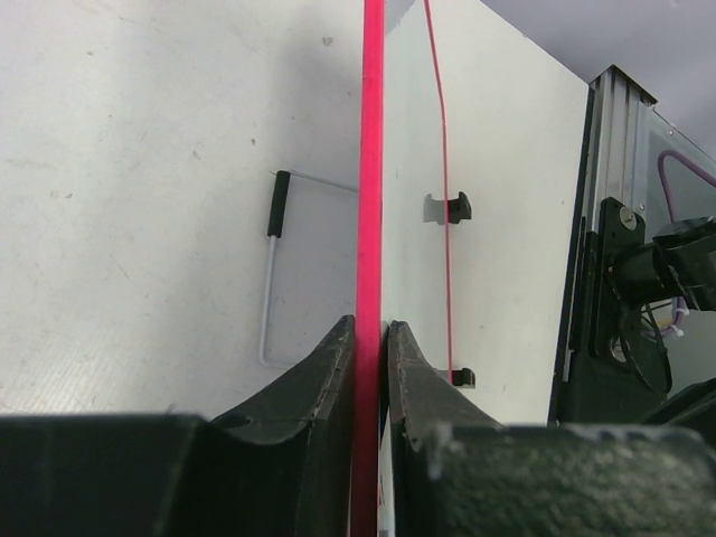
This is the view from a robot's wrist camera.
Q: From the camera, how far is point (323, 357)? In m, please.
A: 0.108
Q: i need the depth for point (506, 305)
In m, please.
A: 0.451
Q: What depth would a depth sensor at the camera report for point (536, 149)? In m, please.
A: 0.526
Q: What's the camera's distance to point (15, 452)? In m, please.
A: 0.034
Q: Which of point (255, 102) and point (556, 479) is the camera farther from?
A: point (255, 102)
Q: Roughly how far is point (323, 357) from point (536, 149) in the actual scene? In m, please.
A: 0.491
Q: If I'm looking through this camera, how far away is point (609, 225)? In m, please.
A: 0.537
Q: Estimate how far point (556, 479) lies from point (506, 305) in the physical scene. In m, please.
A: 0.441
